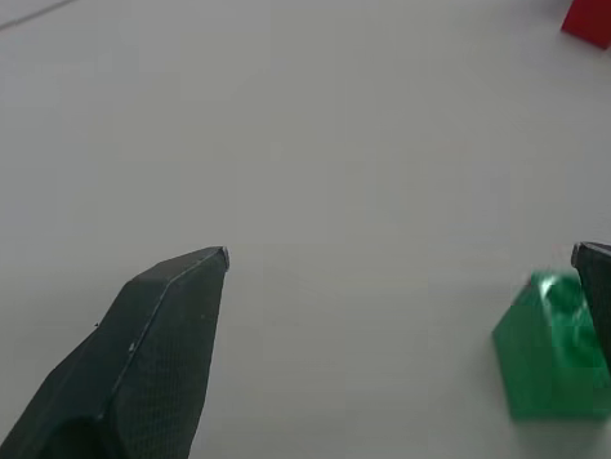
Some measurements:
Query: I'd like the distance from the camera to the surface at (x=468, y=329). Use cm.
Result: 15.9
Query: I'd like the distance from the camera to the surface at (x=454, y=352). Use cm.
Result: 15.4
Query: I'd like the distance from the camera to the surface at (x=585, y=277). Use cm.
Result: 9.3
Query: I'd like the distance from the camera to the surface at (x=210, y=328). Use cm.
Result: 9.2
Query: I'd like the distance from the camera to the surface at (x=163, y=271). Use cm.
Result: 8.2
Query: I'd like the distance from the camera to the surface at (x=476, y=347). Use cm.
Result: 15.6
